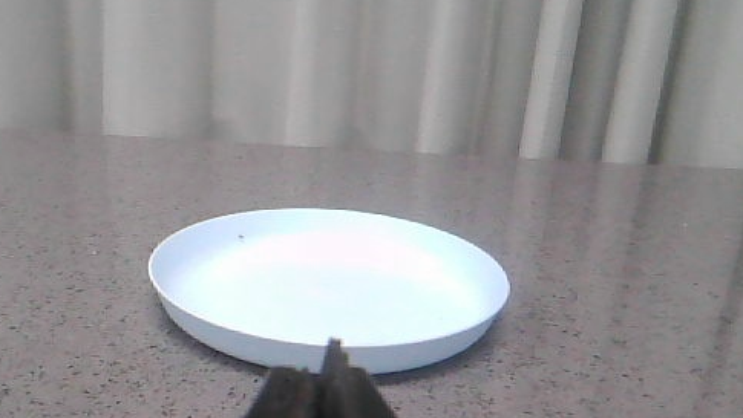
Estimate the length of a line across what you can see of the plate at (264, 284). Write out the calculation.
Physical span ~ 17.3 cm
Edges: (154, 286), (507, 294)
Apparent span = sqrt((507 - 154)**2 + (294 - 286)**2) = 353 px
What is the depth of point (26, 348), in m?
0.330
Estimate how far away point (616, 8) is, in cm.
71.6
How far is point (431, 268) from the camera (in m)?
0.434
